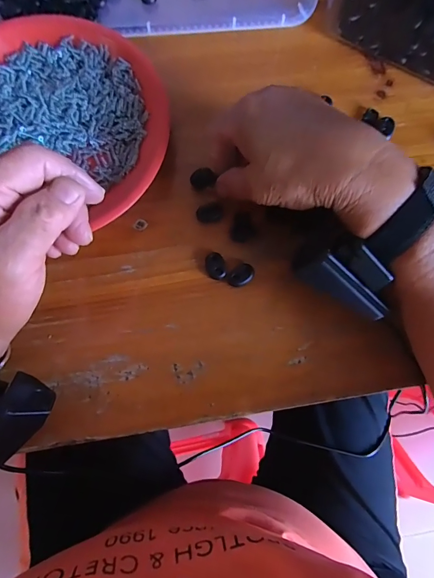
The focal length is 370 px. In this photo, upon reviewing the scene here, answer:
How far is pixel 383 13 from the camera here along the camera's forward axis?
1.162 ft

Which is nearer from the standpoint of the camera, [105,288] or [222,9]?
[105,288]

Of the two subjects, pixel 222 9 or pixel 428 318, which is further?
pixel 222 9

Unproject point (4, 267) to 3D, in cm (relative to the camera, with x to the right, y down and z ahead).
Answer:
(-9.8, -0.9, 17.6)

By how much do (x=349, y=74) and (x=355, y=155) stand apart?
7.29 inches

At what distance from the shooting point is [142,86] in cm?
31.8

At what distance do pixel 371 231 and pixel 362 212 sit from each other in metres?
0.01

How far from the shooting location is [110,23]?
34.9cm

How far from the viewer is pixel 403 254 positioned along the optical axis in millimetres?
224

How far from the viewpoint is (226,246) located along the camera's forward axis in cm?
30.6

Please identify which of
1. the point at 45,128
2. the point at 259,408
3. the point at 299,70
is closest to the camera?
the point at 259,408

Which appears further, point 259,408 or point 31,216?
point 259,408

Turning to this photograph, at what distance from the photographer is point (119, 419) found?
28.0 cm

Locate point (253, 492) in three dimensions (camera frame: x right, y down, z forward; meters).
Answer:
(0.039, 0.216, 0.385)

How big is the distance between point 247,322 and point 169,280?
0.231ft

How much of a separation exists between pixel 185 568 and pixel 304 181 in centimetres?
24.7

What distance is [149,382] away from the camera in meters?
0.28

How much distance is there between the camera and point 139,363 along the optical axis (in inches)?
11.27

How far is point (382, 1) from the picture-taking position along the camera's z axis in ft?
1.17

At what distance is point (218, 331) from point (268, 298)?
0.05m

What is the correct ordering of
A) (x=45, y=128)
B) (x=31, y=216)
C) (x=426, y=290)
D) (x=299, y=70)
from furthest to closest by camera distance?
(x=299, y=70)
(x=45, y=128)
(x=426, y=290)
(x=31, y=216)

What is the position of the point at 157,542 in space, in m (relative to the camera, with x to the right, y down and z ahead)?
(-0.040, 0.171, 0.245)

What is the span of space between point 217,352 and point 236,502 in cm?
17.0
